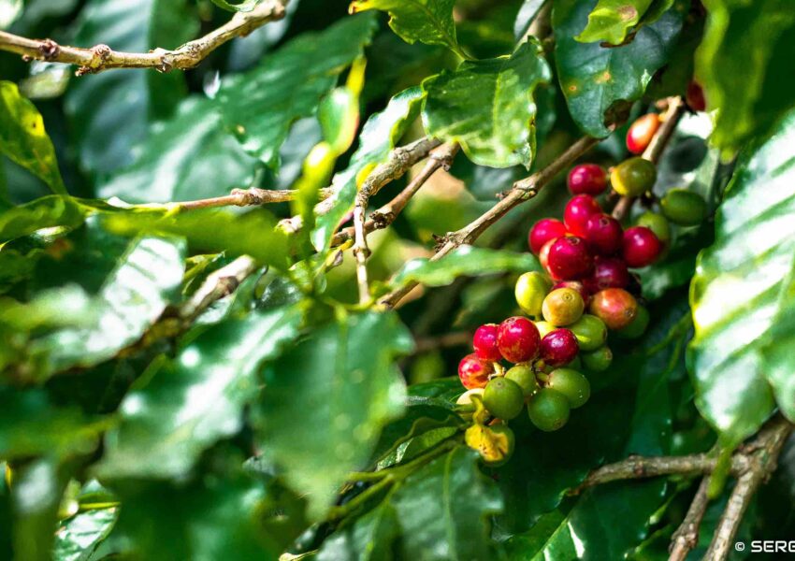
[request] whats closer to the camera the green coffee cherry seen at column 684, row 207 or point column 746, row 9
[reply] Point column 746, row 9 is closer.
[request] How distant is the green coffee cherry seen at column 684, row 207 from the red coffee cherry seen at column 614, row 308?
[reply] About 5.5 cm apart.
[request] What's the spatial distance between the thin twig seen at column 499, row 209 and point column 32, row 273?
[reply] I get 13.8 cm.
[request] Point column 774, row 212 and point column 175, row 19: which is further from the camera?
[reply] My answer is point column 175, row 19.
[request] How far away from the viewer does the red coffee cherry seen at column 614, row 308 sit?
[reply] Approximately 40.0 cm.
